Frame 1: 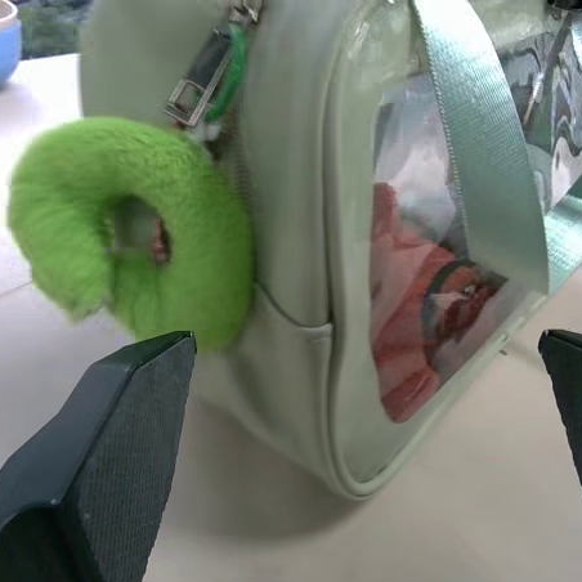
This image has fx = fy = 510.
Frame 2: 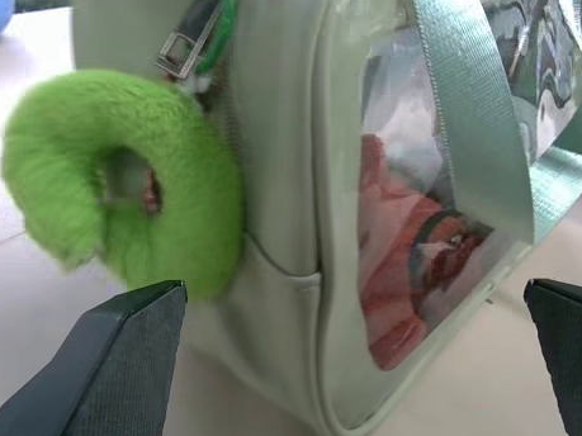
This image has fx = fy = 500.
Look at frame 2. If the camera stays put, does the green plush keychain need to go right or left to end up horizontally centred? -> right
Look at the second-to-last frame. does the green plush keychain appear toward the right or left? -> left
